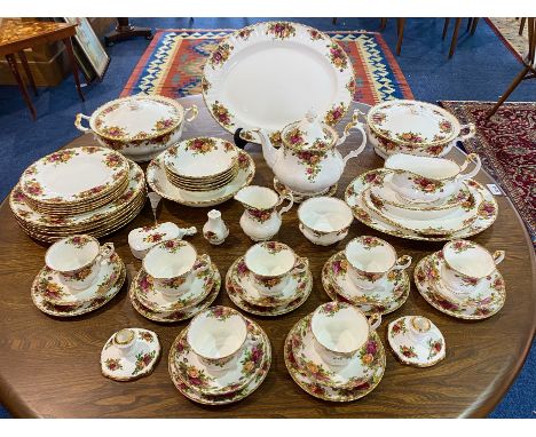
Of the floral rimmed platter at (393, 230) and point (236, 68), the one with the larger depth is point (236, 68).
Seen from the camera, of the saucer at (226, 396) and the tureen lid at (136, 118) the further one is the tureen lid.
In this image, the depth of the teapot is roughly 1.48 m.
